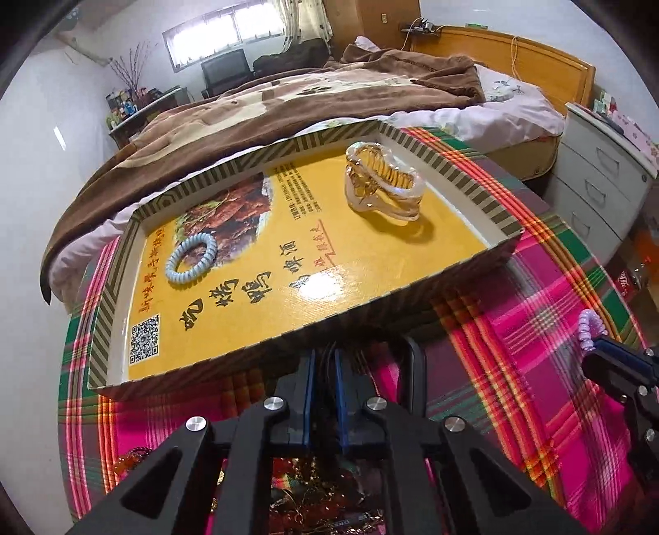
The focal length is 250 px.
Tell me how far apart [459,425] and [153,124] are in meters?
1.80

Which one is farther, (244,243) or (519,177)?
(519,177)

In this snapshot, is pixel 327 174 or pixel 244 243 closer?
pixel 244 243

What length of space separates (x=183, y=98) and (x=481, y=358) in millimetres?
2571

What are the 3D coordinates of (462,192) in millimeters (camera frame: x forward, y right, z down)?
(178, 113, -80)

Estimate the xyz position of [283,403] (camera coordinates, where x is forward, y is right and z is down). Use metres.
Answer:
(0.079, -0.015, 0.039)

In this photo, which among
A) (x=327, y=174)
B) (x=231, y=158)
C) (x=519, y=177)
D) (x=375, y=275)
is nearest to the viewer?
(x=375, y=275)

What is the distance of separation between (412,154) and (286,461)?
27.7 centimetres

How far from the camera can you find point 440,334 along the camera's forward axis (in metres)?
0.14

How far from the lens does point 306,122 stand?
0.49 meters

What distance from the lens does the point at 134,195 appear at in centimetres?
42.9

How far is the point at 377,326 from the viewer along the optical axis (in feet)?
0.45

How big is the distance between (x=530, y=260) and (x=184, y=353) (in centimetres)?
27.1

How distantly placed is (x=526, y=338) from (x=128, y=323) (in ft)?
1.03

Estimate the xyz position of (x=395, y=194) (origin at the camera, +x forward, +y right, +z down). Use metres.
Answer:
(0.165, 0.048, -0.066)

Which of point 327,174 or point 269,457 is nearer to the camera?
point 269,457

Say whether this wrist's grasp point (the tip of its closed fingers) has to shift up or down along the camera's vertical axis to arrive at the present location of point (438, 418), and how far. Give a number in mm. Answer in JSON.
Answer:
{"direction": "down", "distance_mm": 33}

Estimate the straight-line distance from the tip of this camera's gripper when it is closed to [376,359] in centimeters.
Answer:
2.9

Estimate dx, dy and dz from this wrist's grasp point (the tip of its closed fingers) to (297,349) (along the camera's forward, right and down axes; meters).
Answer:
(0.006, -0.016, -0.001)

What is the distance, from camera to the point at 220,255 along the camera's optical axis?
0.654 feet

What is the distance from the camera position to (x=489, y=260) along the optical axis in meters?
0.14

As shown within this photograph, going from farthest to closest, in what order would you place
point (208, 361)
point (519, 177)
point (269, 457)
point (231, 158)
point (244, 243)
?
point (519, 177)
point (231, 158)
point (244, 243)
point (208, 361)
point (269, 457)

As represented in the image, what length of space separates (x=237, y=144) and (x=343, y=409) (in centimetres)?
56.1

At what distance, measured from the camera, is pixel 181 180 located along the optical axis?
1.440ft

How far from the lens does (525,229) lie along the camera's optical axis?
17.2 centimetres

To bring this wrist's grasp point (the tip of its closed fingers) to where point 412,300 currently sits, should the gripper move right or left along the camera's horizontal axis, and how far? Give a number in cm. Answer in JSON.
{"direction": "right", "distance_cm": 4.8}

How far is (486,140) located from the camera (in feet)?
1.60
